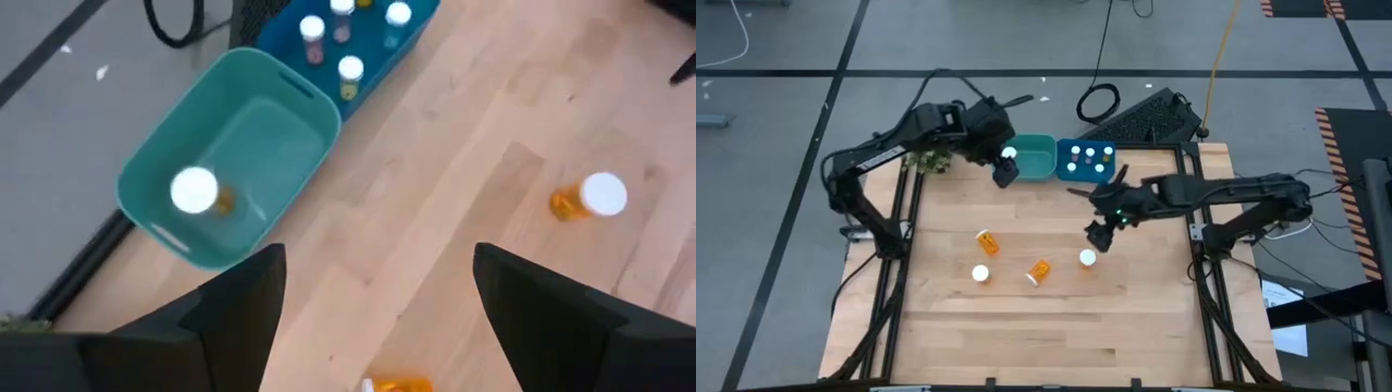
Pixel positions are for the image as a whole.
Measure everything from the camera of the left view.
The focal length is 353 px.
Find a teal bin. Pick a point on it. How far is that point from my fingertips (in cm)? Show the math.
Where the fingertips would meet: at (383, 260), depth: about 11.0 cm
Teal bin: at (153, 179), depth: about 36.3 cm
Forward = object depth - fingertip depth = 36.3 - 11.0 = 25.3 cm
Right of the fingertips: about -21.4 cm
Down from the fingertips: about -3.9 cm
Total distance = sqrt(forward^2 + right^2 + down^2) = sqrt(25.3^2 + (-21.4)^2 + (-3.9)^2) = 33.4 cm
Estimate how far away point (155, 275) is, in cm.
38.5
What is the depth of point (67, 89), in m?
1.131
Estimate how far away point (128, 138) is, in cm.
110.4
